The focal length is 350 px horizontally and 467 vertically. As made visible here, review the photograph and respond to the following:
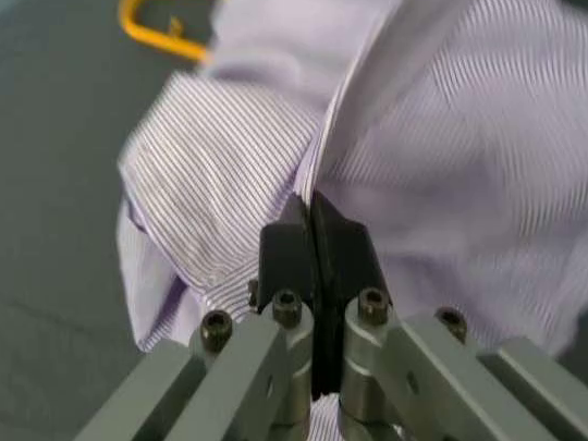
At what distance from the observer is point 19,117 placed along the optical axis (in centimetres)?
37.8

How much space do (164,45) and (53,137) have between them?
145 mm

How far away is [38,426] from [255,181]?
0.294 m

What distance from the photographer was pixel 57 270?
325 mm

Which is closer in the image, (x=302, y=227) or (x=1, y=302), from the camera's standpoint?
(x=302, y=227)

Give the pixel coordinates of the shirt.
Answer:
[450, 141]

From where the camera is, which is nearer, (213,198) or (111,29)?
(213,198)

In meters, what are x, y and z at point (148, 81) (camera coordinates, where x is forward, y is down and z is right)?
(0.345, -0.105, -0.146)

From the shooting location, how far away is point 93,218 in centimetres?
32.7

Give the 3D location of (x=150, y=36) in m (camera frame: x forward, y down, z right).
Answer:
(0.344, -0.138, -0.143)

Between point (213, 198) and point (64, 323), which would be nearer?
point (213, 198)

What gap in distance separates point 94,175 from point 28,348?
0.136 m

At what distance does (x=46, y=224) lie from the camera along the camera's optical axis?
0.338 metres

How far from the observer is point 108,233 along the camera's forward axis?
1.050ft

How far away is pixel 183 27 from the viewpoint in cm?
34.6

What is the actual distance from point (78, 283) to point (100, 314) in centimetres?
3.5

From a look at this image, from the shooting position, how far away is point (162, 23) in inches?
13.86

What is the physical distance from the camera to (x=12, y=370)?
0.315 metres
